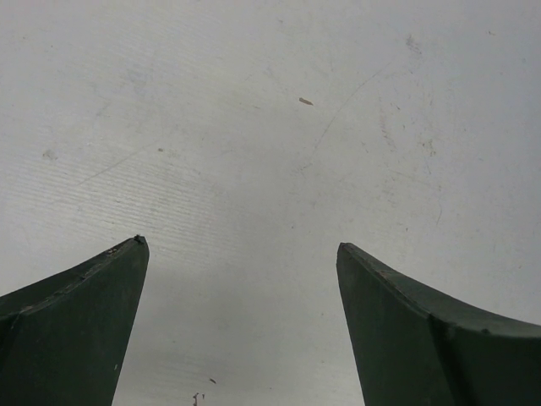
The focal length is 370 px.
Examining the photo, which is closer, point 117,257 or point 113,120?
point 117,257

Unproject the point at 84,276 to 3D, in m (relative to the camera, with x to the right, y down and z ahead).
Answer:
(-0.052, 0.021, 0.100)

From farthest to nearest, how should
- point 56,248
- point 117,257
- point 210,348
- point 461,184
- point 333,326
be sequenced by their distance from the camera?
point 461,184
point 333,326
point 210,348
point 56,248
point 117,257

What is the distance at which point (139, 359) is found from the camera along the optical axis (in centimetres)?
23.8

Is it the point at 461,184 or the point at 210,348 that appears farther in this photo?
the point at 461,184

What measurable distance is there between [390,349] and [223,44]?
10.23 inches

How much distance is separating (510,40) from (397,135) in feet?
0.62

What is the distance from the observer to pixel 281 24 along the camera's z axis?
1.002 ft

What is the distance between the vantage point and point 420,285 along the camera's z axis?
96 mm

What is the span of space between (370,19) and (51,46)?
0.27 meters

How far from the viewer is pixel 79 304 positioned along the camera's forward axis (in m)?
0.09

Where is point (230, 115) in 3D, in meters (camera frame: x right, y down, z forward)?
(-0.031, -0.067, 0.280)

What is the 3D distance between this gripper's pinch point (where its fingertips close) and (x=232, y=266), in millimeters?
122

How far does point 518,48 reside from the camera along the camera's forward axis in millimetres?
399

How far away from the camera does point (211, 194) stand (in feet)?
0.88

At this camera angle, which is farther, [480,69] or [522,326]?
[480,69]

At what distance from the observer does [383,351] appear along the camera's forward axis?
98 mm

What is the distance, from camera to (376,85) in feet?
1.08

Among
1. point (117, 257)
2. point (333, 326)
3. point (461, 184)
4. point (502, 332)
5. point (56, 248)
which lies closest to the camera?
point (502, 332)

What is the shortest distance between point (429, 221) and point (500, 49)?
0.21m

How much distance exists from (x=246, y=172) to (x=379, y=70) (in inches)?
6.32

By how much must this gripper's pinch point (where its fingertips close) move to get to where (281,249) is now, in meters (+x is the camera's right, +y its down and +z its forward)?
(0.021, 0.017, 0.132)

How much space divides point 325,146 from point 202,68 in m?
0.12

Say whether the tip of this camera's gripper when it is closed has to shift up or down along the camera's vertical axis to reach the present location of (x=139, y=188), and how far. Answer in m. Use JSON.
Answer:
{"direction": "up", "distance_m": 0.029}

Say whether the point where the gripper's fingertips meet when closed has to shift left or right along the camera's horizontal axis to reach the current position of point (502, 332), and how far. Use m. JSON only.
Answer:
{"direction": "right", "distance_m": 0.051}

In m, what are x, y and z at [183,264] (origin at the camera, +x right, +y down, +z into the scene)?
(-0.061, 0.043, 0.255)

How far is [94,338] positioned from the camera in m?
0.10
